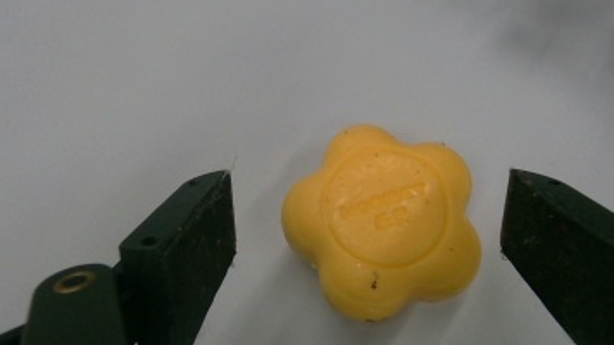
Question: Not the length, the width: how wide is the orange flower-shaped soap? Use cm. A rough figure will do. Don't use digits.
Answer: Six centimetres.

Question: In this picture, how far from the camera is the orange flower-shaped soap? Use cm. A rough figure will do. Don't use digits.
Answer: Eleven centimetres.

